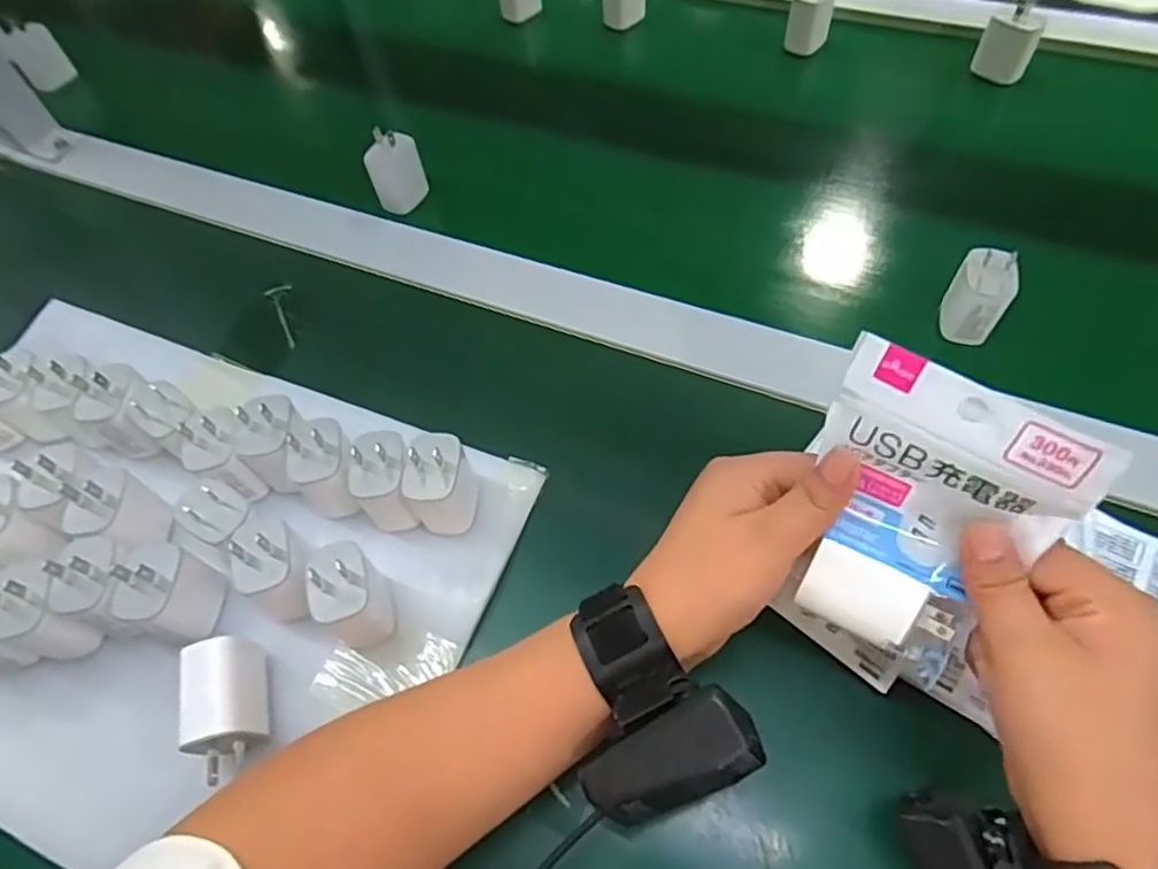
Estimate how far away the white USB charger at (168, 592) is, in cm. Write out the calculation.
Opposite edges: (113, 567), (219, 615)
Actual size: about 6.2 cm
Size in pixels = sqrt((219 - 113)^2 + (615 - 567)^2) = 116 px
Focal length: about 680 px
Distance from the camera = focal length * actual size / size in pixels = 680 * 6.2 / 116 = 36.3 cm
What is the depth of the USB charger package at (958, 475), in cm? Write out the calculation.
Opposite edges: (856, 339), (1126, 467)
Actual size: about 12.3 cm
Size in pixels = sqrt((1126 - 856)^2 + (467 - 339)^2) = 299 px
Distance from the camera = focal length * actual size / size in pixels = 680 * 12.3 / 299 = 28.0 cm
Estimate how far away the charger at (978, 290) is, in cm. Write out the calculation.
Opposite edges: (1005, 250), (955, 344)
Actual size: about 6.8 cm
Size in pixels = sqrt((1005 - 955)^2 + (344 - 250)^2) = 106 px
Distance from the camera = focal length * actual size / size in pixels = 680 * 6.8 / 106 = 43.6 cm
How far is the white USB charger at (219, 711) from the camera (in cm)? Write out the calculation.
Opposite edges: (219, 636), (218, 786)
Actual size: about 7.4 cm
Size in pixels = sqrt((219 - 218)^2 + (786 - 636)^2) = 150 px
Distance from the camera = focal length * actual size / size in pixels = 680 * 7.4 / 150 = 33.5 cm
